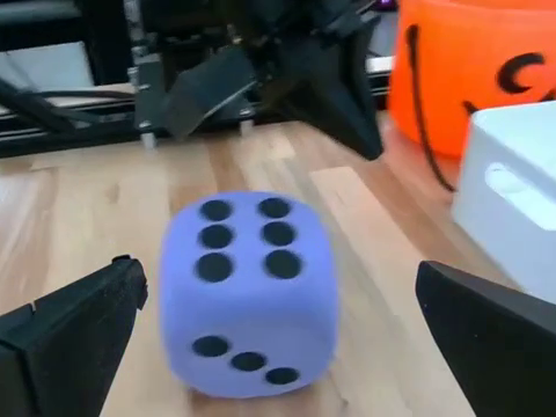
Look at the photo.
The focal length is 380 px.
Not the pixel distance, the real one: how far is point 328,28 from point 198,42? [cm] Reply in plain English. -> From point 328,28 to point 198,42 it is 20.5 cm.
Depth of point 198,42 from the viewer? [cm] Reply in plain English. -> Point 198,42 sits 37.3 cm from the camera.
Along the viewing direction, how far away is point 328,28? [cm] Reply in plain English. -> The photo places point 328,28 at a depth of 21.1 cm.
